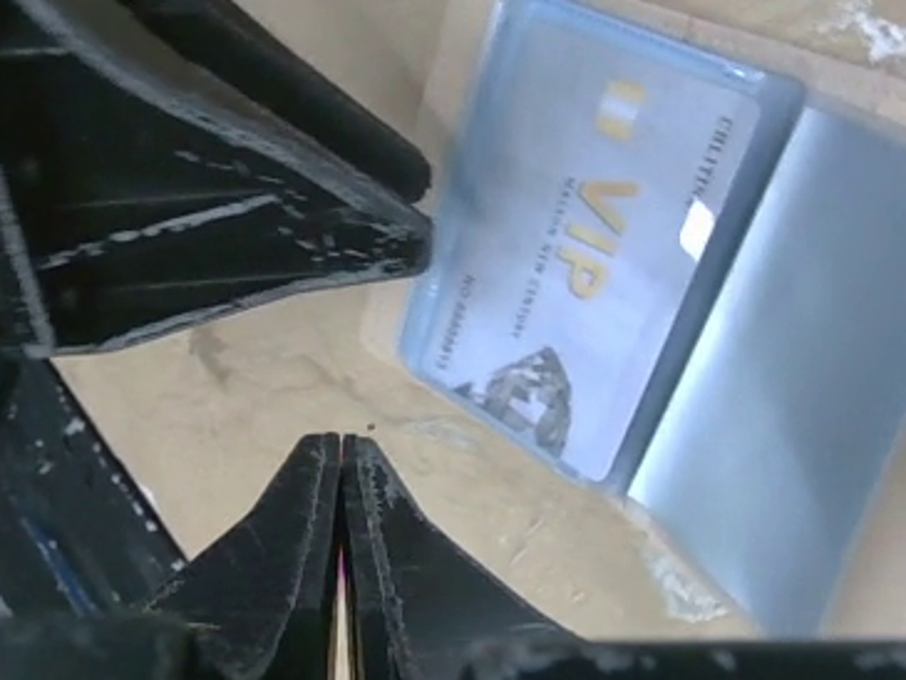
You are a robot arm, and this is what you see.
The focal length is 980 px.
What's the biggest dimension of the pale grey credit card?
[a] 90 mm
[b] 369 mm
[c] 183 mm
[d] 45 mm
[a]
